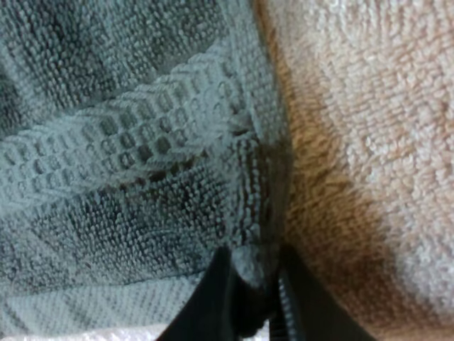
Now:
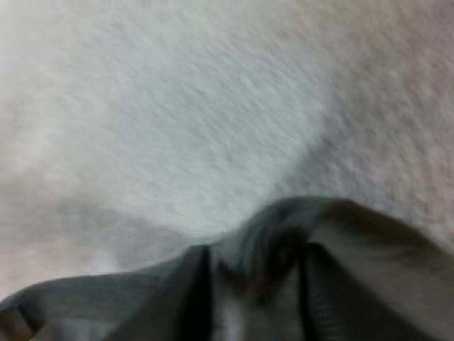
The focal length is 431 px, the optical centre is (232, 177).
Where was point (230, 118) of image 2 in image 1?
out of view
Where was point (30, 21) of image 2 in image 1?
out of view
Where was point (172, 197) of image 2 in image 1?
out of view
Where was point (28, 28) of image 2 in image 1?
out of view
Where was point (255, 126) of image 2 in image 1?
out of view
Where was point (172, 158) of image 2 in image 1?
out of view
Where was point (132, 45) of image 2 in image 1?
out of view
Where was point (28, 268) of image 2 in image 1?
out of view
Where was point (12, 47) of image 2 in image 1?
out of view
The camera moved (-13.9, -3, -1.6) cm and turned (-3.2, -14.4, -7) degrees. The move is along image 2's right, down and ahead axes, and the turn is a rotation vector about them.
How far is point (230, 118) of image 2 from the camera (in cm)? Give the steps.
Same point in image 1: out of view, so can't triangulate
Depth ~ 23.6 cm
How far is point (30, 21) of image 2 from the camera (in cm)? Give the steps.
Same point in image 1: out of view, so can't triangulate
Depth ~ 32.1 cm
